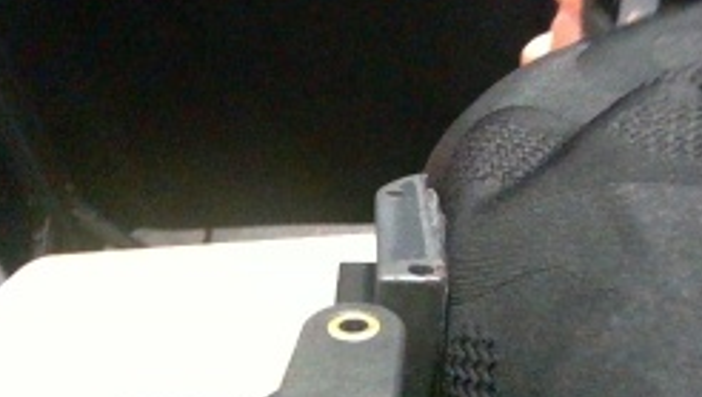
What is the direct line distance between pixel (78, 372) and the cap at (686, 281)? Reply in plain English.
The distance of pixel (78, 372) from the cap at (686, 281) is about 50.5cm.
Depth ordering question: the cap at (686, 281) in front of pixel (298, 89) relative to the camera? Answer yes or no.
yes
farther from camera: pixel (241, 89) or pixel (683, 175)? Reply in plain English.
Comparing pixel (683, 175) and pixel (241, 89), the more distant object is pixel (241, 89).
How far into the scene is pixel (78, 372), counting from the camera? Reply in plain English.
The camera sees pixel (78, 372) at a depth of 48.7cm.
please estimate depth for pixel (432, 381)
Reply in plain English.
From where the picture was taken, pixel (432, 381) is about 8.5cm away.
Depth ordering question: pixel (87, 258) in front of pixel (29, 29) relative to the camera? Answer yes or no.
yes
